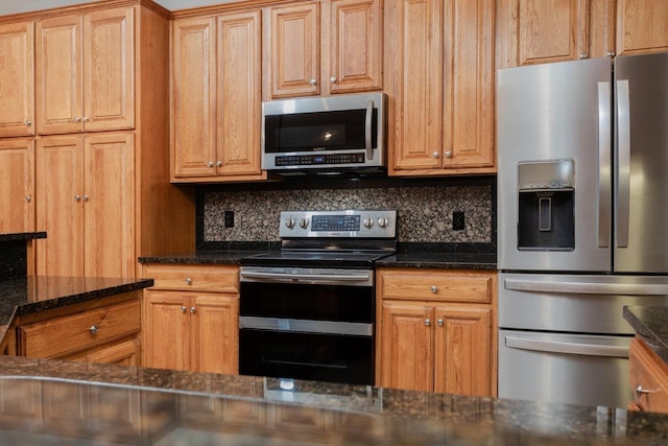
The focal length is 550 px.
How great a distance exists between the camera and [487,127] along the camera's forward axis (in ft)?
9.07

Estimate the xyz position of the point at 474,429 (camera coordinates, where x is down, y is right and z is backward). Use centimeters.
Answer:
(23, 15, -61)

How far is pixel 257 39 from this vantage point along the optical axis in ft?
10.4

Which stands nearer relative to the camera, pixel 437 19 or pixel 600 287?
pixel 600 287

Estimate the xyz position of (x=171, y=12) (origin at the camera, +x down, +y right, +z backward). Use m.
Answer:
(-1.26, -0.97, -3.28)

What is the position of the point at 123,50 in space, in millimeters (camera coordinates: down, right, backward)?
(-981, -1198, -3131)

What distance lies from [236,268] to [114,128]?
1.12 meters

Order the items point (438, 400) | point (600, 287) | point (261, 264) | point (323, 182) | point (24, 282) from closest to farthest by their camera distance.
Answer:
1. point (438, 400)
2. point (24, 282)
3. point (600, 287)
4. point (261, 264)
5. point (323, 182)

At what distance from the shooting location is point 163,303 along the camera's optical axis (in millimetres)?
3021

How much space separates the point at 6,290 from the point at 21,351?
34 cm

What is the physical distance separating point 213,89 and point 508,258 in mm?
1927

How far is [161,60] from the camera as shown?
326 cm

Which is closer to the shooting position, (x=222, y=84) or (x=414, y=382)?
(x=414, y=382)

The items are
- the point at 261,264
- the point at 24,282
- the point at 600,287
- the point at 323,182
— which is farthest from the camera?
the point at 323,182

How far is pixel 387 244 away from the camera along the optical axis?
316 cm

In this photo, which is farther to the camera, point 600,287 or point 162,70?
point 162,70

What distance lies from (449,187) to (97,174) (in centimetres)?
203

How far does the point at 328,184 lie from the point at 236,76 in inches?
32.5

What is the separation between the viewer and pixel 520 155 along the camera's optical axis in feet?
8.12

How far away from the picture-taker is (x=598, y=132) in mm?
2350

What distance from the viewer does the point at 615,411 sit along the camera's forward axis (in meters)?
0.65

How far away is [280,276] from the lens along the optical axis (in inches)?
109

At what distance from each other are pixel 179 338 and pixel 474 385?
1560mm
